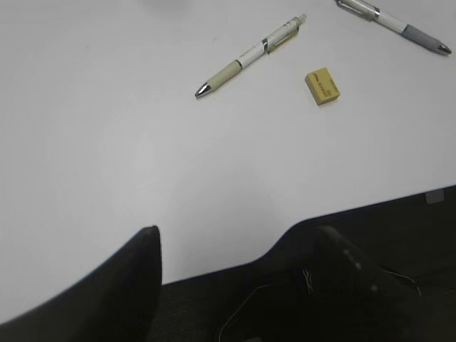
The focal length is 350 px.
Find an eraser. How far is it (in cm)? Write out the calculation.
Pixel: (322, 86)
Edges: (315, 71), (330, 101)
Apparent span = √((330 - 315)² + (101 - 71)²) = 34 px
Physical span ≈ 3.4 cm
Distance from the camera = focal length × physical span / apparent span = 350 × 3.4 / 34 = 35.0 cm
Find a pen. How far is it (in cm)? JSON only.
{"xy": [250, 55], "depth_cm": 34.8}
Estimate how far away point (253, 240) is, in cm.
30.4
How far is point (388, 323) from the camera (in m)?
0.067
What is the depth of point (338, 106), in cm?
34.8
